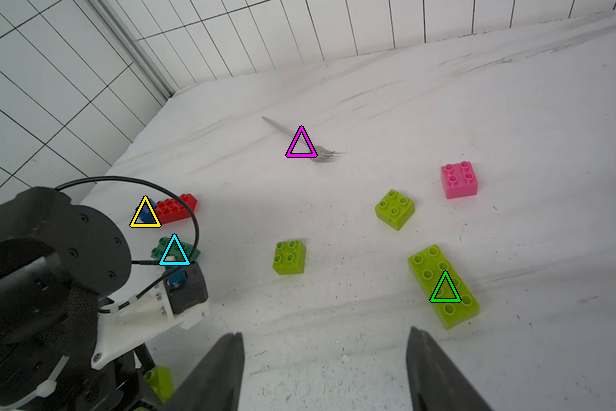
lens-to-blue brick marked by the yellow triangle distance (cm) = 46.3
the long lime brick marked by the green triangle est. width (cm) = 3.4
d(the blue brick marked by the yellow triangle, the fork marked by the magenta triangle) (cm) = 28.1
